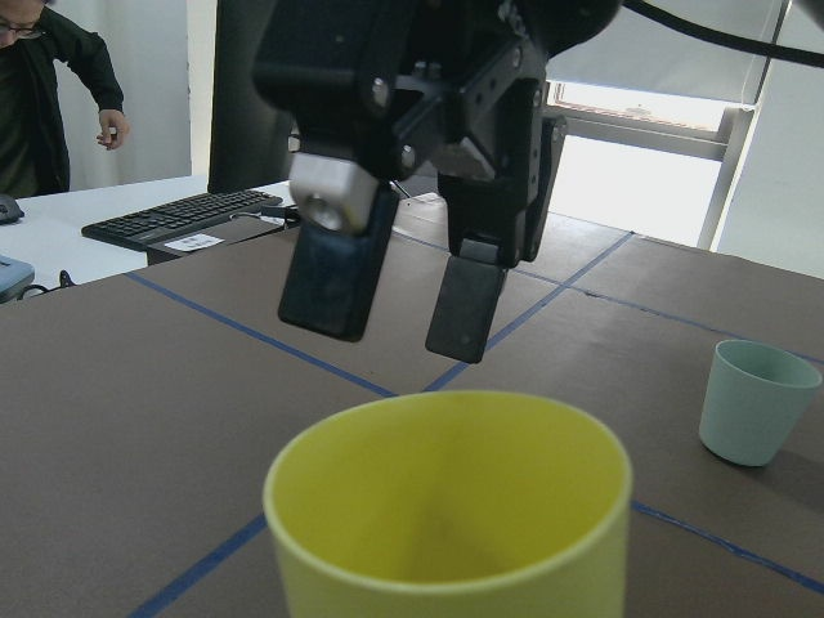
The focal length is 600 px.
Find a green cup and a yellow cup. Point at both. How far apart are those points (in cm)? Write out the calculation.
Green cup: pixel (762, 386), depth ~ 44.3 cm
Yellow cup: pixel (451, 502), depth ~ 15.5 cm
Gap in the image plane ~ 25.0 cm
Depth gap = 44.3 - 15.5 = 28.8 cm
Total distance = sqrt(gap in the image plane**2 + depth gap**2) = sqrt(25.0**2 + 28.8**2) = 38.1 cm
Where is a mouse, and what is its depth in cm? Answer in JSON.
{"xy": [9, 211], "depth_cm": 102.7}
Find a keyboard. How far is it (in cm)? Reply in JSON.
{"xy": [182, 218], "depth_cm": 112.8}
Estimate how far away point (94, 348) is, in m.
0.53
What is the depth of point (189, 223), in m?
1.11
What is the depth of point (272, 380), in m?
0.52
